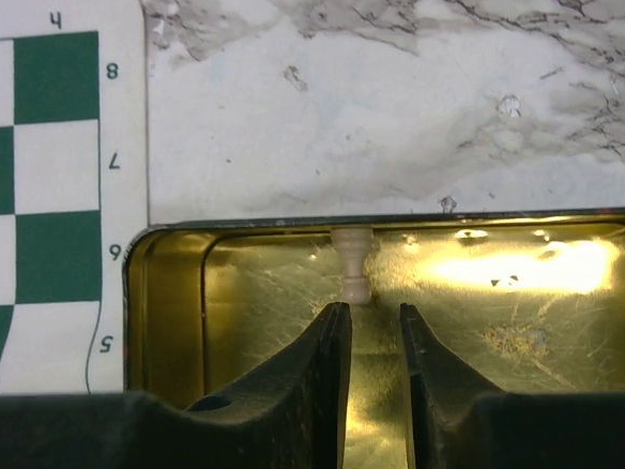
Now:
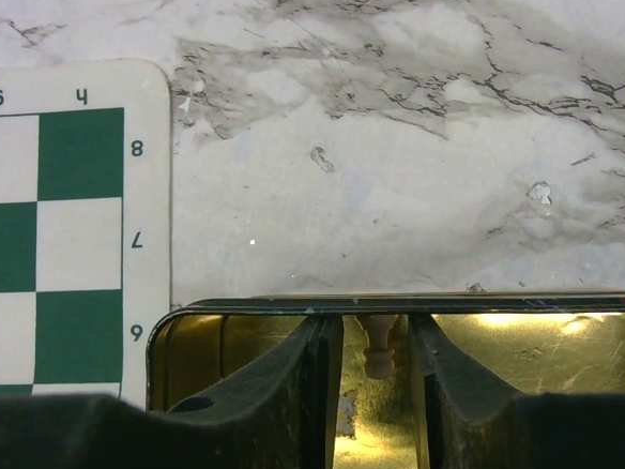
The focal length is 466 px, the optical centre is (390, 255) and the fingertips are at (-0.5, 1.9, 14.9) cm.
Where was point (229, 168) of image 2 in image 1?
[204, 89]
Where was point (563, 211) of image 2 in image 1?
[532, 124]
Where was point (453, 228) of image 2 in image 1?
[424, 143]
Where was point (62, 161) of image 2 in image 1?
[38, 85]
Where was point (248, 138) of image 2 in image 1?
[223, 59]
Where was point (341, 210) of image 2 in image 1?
[315, 127]
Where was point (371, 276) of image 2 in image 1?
[344, 191]
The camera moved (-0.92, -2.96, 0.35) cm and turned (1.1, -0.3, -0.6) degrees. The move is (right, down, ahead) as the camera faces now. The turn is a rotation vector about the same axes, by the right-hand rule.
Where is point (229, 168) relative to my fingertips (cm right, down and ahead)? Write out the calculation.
Same point in image 1: (204, 89)
Lens distortion: small
With the camera's turn undone = (204, 89) rotated by (-1.1, 0.3, 0.6) degrees = (210, 97)
Parallax in y = 97 − 168 = -71 px
Pixels from centre = 97 − 255 = -158 px
Depth = (focal length × move down − pixels from centre × move ahead) / parallax = (466 × (-2.96) − (-158) × 0.35) / (-71) = (-1379.36 − (-55.3)) / (-71) = -1324.06 / (-71) = 18.6 cm
Right of the camera = (x − centre x) × depth / focal length = (229 − 390) × 18.6 / 466 = -6.4 cm
Down from the camera = (y − centre y) × depth / focal length = (168 − 255) × 18.6 / 466 = -3.5 cm
Offset = (right, down, depth) − fingertips = (-6.4, -3.5, 18.6) − (-0.5, 1.9, 14.9) = (-5.9, -5.4, 3.7) cm
Between the fingers? no
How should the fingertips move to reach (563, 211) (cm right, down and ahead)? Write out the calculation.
Same point in image 1: (532, 124)
Lens distortion: small
With the camera's turn undone = (532, 124) rotated by (-1.1, 0.3, 0.6) degrees = (535, 135)
Parallax in y = 135 − 211 = -76 px
Pixels from centre = 135 − 255 = -120 px
Depth = (focal length × move down − pixels from centre × move ahead) / parallax = (466 × (-2.96) − (-120) × 0.35) / (-76) = (-1379.36 − (-42)) / (-76) = -1337.36 / (-76) = 17.6 cm
Right of the camera = (x − centre x) × depth / focal length = (563 − 390) × 17.6 / 466 = 6.5 cm
Down from the camera = (y − centre y) × depth / focal length = (211 − 255) × 17.6 / 466 = -1.7 cm
Offset = (right, down, depth) − fingertips = (6.5, -1.7, 17.6) − (-0.5, 1.9, 14.9) = (7.0, -3.6, 2.7) cm
Between the fingers? no
